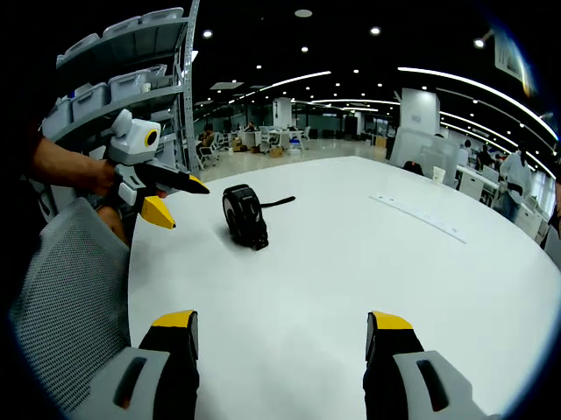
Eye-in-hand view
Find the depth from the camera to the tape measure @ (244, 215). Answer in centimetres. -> About 27.2 cm.
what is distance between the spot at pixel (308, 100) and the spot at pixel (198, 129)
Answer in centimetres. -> About 347.0 cm.
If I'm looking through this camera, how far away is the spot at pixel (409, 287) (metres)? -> About 0.201 m.
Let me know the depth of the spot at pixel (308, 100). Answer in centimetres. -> About 478.7 cm.
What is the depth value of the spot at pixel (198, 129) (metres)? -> About 4.608 m.
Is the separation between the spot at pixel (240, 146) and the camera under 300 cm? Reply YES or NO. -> NO.
